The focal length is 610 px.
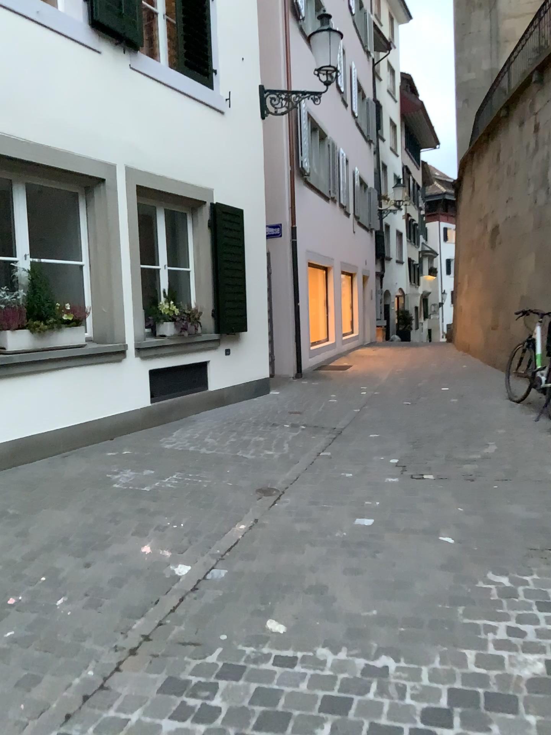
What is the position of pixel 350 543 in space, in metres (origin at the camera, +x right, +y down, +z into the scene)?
(0.40, 0.97, 3.23)

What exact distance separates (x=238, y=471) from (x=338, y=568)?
6.05ft

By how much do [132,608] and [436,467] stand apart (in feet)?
8.42

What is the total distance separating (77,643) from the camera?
2400 millimetres

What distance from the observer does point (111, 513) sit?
3727mm

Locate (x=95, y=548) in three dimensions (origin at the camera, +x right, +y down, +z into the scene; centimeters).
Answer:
(-96, 101, 324)

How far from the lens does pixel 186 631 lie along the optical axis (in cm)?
245

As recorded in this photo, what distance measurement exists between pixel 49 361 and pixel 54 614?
2733mm

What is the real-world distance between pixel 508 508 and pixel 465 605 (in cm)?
120

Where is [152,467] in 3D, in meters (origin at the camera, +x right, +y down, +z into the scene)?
(-0.94, 0.84, 4.69)

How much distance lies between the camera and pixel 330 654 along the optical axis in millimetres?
2219

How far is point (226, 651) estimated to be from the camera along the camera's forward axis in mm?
2295

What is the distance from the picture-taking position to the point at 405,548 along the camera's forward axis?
3094 millimetres

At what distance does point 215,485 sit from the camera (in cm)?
432

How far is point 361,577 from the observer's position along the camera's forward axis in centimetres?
282

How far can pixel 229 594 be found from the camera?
2.75 meters

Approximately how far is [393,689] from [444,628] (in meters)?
0.43
